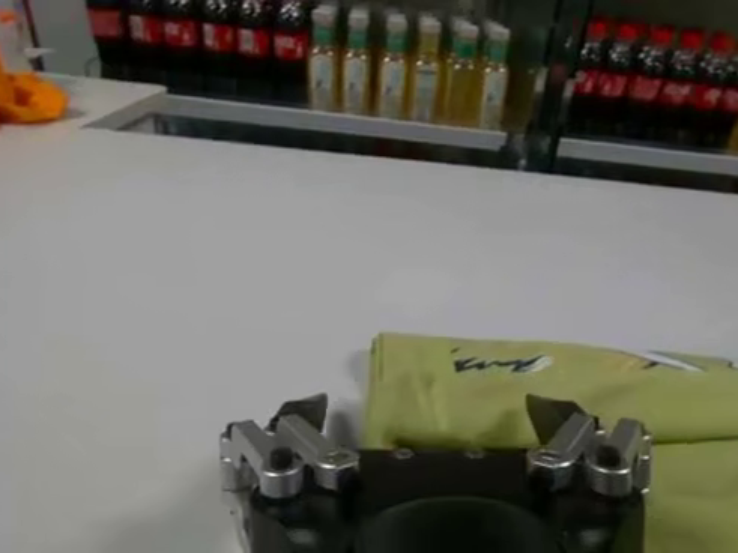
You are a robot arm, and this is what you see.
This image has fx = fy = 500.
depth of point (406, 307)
322 millimeters
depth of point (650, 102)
1049 millimeters
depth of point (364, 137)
1208 millimeters
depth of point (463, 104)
1061 millimeters
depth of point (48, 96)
619 millimeters
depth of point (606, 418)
233 millimeters
